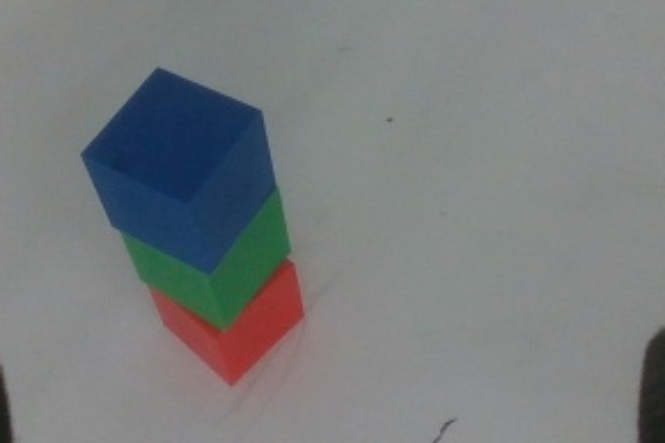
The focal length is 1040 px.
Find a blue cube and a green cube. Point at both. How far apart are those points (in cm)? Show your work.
Blue cube: pixel (177, 161), depth ≈ 37.8 cm
Green cube: pixel (218, 292), depth ≈ 42.4 cm
Difference in the image plane ≈ 5.5 cm
Depth difference = 42.4 − 37.8 = 4.6 cm
Distance = √(difference in the image plane² + depth difference²) = √(5.5² + 4.6²) = 7.2 cm
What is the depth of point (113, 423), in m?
0.498
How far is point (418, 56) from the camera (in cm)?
62.8
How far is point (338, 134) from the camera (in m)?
0.599
